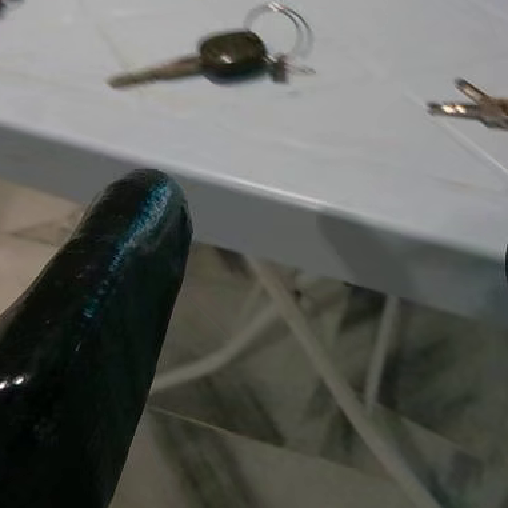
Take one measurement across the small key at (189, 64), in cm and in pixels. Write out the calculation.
Physical size: about 7.7 cm
Edge pixels: (109, 82), (265, 48)
Size in pixels = sqrt((265 - 109)^2 + (82 - 48)^2) = 160 px
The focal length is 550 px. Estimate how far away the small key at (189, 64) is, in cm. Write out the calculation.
Depth = focal length * physical size / size in pixels = 550 * 7.7 / 160 = 26.5 cm
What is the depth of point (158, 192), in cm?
9.0
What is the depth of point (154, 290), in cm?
8.2
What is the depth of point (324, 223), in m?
0.21
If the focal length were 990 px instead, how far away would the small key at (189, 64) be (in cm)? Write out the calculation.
Depth = focal length * physical size / size in pixels = 990 * 7.7 / 160 = 47.6 cm
